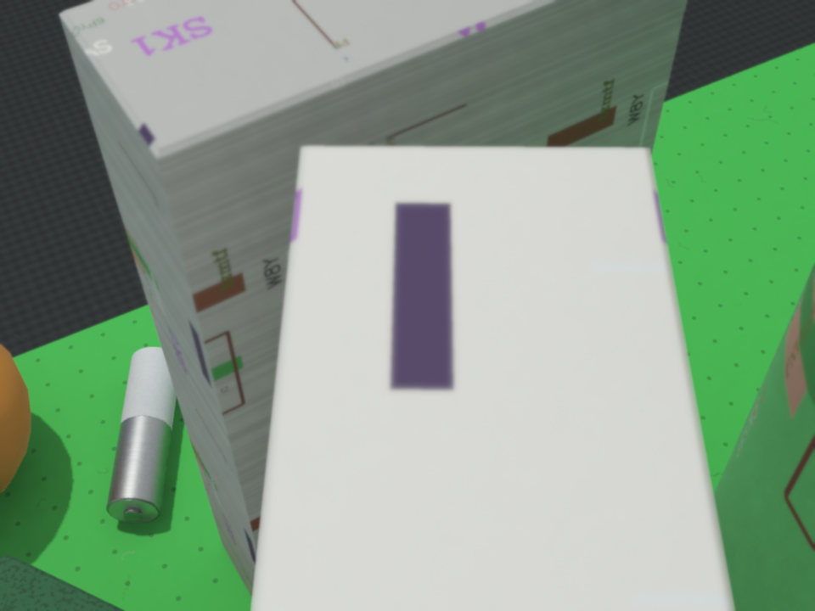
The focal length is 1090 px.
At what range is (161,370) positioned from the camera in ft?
1.024

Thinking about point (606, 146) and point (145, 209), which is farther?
point (606, 146)

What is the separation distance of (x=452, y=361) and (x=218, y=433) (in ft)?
0.341

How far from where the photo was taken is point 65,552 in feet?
0.956

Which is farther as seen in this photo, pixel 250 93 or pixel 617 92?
pixel 617 92

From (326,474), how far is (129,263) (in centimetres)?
132.1

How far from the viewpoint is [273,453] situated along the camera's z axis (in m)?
0.100

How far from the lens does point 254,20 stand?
156 mm

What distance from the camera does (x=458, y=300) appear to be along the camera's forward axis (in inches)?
4.38

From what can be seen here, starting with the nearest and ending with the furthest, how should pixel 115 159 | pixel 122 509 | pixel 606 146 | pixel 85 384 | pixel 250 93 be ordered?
pixel 250 93 → pixel 115 159 → pixel 606 146 → pixel 122 509 → pixel 85 384

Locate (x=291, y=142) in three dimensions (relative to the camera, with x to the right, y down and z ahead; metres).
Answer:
(-0.016, -0.023, 0.150)

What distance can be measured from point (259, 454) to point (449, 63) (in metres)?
0.084

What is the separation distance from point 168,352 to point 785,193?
0.796 feet

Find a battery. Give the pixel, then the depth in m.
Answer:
(143, 440), 0.297 m

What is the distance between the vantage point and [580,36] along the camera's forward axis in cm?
16.8

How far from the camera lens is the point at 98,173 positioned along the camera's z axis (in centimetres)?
147.4

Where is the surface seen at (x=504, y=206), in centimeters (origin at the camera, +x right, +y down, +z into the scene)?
(1.1, -1.1, 11.9)

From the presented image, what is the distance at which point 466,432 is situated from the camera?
101 millimetres
